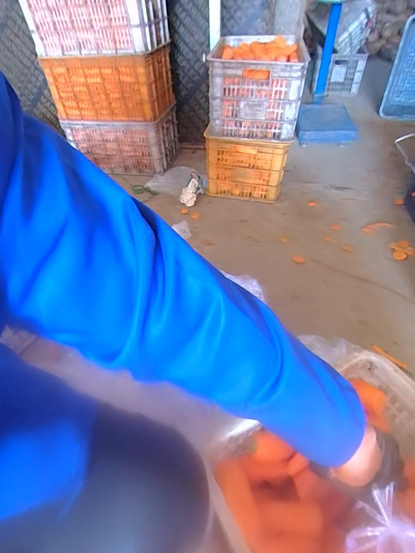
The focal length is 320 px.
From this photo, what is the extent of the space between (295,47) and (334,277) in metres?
0.948

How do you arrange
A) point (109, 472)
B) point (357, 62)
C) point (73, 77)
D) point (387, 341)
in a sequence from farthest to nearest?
1. point (357, 62)
2. point (73, 77)
3. point (387, 341)
4. point (109, 472)

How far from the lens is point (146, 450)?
261 millimetres

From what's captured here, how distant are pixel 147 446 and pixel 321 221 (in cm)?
125.3

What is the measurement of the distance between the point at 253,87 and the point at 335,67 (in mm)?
1451

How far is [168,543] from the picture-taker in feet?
0.788

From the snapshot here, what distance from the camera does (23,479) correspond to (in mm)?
257

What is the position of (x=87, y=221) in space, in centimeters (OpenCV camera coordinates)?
(-7.8, -3.6, 20.9)

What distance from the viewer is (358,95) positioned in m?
2.366

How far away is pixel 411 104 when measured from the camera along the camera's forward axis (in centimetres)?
215.5

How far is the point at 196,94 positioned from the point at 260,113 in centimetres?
70.8

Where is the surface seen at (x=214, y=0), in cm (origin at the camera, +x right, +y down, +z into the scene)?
(4.2, -165.2, 192.9)

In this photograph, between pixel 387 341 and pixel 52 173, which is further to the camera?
pixel 387 341

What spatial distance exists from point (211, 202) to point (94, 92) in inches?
29.31

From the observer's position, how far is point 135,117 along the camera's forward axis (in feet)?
4.933

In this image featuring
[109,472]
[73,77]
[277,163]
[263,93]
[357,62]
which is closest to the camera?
[109,472]

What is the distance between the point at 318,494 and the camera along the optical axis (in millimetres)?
488

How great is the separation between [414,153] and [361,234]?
1.163ft

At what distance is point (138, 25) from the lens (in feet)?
4.525

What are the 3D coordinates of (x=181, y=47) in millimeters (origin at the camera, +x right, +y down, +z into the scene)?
(-148, -1285, 1809)

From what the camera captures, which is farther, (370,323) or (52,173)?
(370,323)

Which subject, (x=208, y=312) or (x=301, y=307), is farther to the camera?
(x=301, y=307)

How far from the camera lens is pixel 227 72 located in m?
1.189
